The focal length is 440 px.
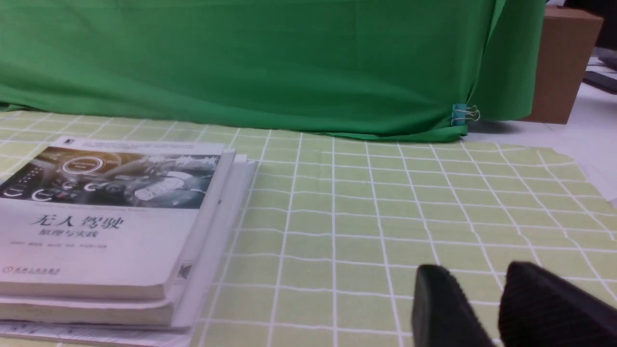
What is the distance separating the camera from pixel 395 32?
1.858 ft

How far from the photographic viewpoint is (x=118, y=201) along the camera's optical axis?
415mm

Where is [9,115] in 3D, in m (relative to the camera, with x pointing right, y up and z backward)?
(-0.463, 0.099, -0.659)

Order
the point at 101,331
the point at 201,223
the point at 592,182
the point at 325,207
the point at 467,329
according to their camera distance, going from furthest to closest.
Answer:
the point at 592,182 → the point at 325,207 → the point at 201,223 → the point at 101,331 → the point at 467,329

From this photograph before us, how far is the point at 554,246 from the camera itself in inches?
16.09

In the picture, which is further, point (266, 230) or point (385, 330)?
point (266, 230)

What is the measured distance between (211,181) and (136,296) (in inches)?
6.74

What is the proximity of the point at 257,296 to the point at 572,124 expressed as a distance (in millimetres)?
604

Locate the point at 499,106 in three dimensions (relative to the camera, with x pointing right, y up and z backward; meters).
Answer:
(0.269, 0.111, -0.650)

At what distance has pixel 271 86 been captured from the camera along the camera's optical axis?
0.619 m

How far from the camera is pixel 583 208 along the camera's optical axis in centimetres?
47.0

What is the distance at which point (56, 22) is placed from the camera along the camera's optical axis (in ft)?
2.040

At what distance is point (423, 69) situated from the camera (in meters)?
0.592

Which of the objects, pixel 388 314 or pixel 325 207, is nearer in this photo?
pixel 388 314

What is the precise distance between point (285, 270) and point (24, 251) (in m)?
0.204

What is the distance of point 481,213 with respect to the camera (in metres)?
0.454

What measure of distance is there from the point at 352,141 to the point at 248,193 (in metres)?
0.193

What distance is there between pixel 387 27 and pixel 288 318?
402 millimetres

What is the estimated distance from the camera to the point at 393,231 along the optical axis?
42.1 centimetres

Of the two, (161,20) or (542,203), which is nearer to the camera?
(542,203)

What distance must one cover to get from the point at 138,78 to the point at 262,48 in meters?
0.196

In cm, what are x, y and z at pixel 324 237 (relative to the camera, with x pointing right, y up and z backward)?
(0.6, -5.3, -40.7)

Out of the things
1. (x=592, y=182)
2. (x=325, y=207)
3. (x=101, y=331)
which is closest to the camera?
(x=101, y=331)
